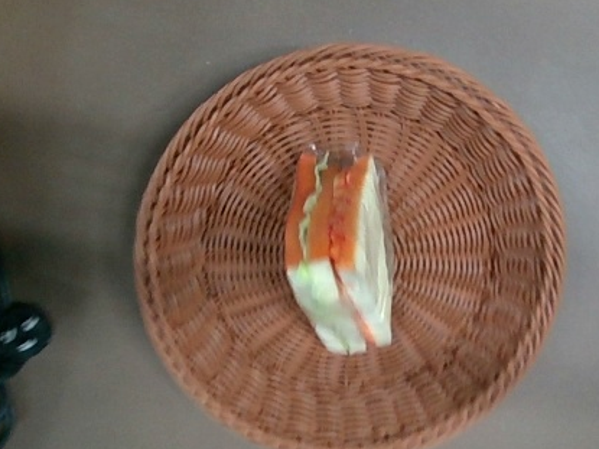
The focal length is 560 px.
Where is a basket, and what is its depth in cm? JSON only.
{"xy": [466, 332], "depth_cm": 43.2}
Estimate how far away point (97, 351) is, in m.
0.426
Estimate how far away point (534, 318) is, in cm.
39.5
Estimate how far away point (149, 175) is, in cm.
40.0
